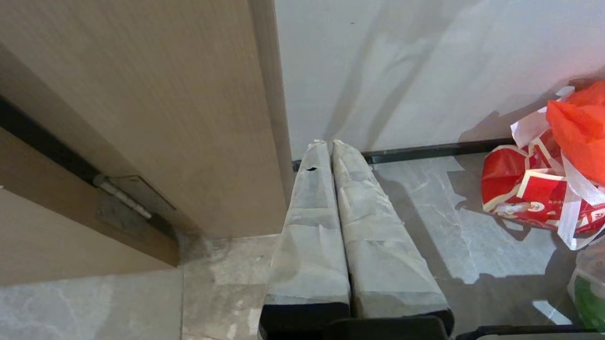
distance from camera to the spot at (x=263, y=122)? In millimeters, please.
Estimated at 371 mm.
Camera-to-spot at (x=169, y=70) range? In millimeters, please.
Roughly 289 mm.
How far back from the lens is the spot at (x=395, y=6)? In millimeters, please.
Around 454 mm.
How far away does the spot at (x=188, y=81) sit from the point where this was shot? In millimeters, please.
Close to 303 mm.
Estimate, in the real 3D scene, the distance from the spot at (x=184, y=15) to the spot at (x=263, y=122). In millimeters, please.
Roughly 146 mm.
